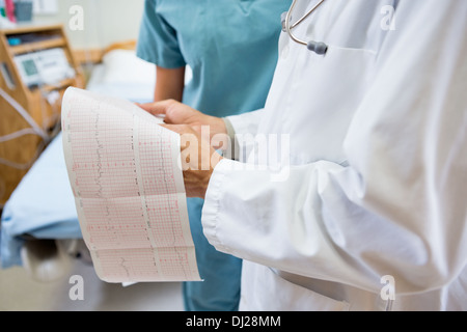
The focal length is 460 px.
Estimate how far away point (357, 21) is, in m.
0.59
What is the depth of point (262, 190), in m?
0.59
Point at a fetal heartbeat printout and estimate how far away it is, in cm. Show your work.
Position in the image: (127, 190)
Endpoints: (91, 92), (160, 279)
Apparent span = sqrt((160 - 91)^2 + (279 - 92)^2) = 199 px
Actual span: about 26.0 cm
Distance = focal length * actual span / apparent span = 460 * 26.0 / 199 = 60.1 cm
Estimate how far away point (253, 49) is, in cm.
88.5
